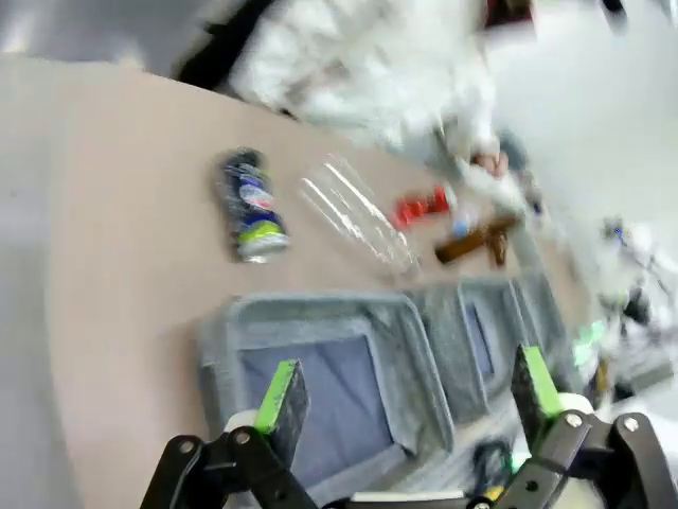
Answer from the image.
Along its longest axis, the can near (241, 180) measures 135 mm.
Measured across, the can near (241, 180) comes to 59 mm.
